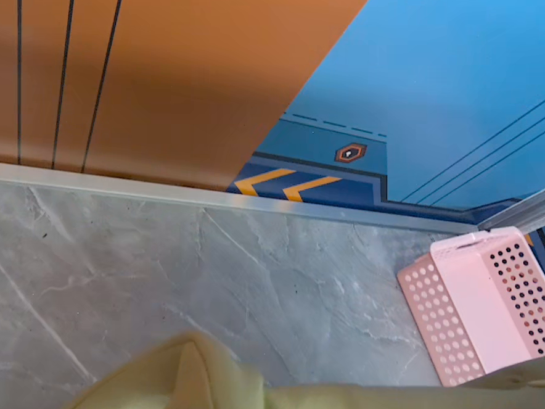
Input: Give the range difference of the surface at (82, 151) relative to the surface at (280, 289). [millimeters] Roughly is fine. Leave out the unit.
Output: -79
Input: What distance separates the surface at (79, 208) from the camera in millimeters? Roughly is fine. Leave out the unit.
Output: 472
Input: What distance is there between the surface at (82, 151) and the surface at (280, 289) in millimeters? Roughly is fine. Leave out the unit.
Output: 301
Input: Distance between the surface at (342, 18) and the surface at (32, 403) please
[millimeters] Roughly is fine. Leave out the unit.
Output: 442
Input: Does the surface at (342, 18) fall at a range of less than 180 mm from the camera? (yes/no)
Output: No
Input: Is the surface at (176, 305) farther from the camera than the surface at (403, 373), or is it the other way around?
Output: surface at (403, 373)
